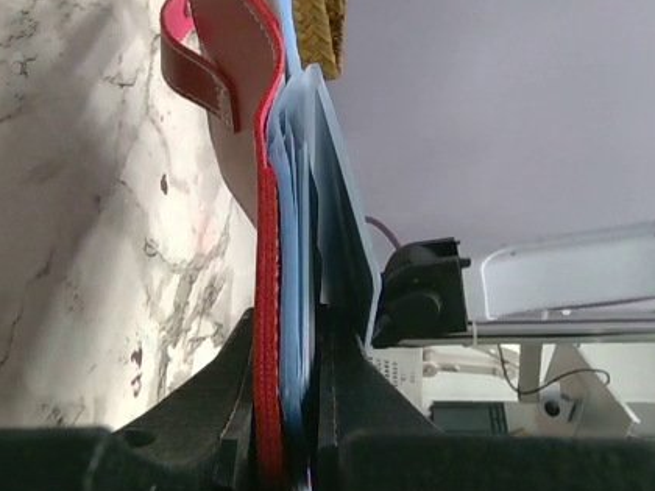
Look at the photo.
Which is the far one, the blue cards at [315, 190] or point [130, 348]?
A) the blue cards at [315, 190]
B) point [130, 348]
B
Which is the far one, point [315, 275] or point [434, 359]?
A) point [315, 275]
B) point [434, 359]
B
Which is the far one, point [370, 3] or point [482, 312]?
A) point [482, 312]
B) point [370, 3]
B
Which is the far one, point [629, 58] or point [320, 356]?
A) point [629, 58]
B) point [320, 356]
A
